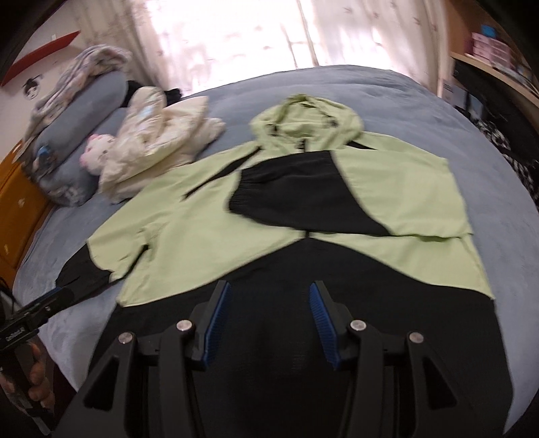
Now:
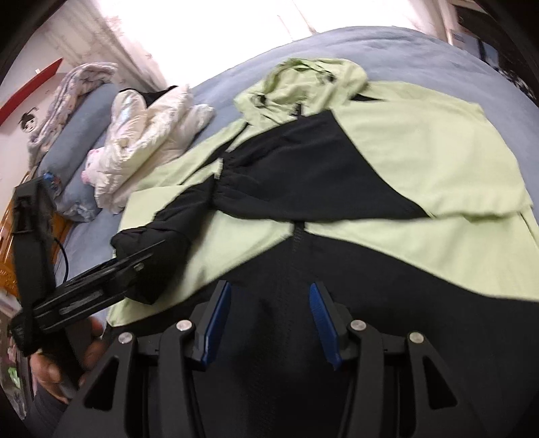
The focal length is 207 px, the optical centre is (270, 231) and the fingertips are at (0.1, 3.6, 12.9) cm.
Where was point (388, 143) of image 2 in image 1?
[371, 184]
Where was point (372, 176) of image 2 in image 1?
[357, 206]
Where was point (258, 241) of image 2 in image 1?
[276, 240]
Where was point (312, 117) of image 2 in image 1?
[315, 154]
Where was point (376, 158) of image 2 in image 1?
[361, 194]
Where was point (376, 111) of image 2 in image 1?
[365, 158]
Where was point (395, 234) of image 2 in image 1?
[371, 243]
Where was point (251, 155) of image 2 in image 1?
[266, 176]
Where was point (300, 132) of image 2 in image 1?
[307, 165]
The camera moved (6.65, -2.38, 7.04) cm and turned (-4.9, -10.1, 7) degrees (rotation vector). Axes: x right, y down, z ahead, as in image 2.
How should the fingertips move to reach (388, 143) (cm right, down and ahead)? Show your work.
Match in image 1: (371, 184)
Lens distortion: too large to triangulate
Depth ≈ 19.1 cm
Right of the camera ≈ 13.4 cm
Down from the camera ≈ -9.9 cm
From the fingertips = (right, down, depth) − fingertips = (13.4, -9.9, 19.1) − (0.1, 3.6, 12.9) = (13.3, -13.5, 6.2) cm
Between the fingers? no
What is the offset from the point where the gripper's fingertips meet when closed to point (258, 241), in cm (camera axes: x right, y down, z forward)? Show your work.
Match in image 1: (276, 240)
Lens distortion: small
Corrected for the turn = (276, 240) rotated by (4.9, 10.1, -7) degrees = (313, 219)
Disparity in x = 313 − 258 = 55 px
Pixels from centre = 313 − 270 = 43 px
Depth = (focal length × move right − pixels from centre × move ahead) / disparity = (207 × 6.65 − 43 × 7.04) / 55 = (1376.55 − 302.72) / 55 = 1073.83 / 55 = 19.5 cm
Right of the camera = (x − centre x) × depth / focal length = (258 − 270) × 19.5 / 207 = -1.1 cm
Down from the camera = (y − centre y) × depth / focal length = (241 − 231) × 19.5 / 207 = 0.9 cm
From the fingertips = (right, down, depth) − fingertips = (-1.1, 0.9, 19.5) − (0.1, 3.6, 12.9) = (-1.2, -2.7, 6.6) cm
Between the fingers? no
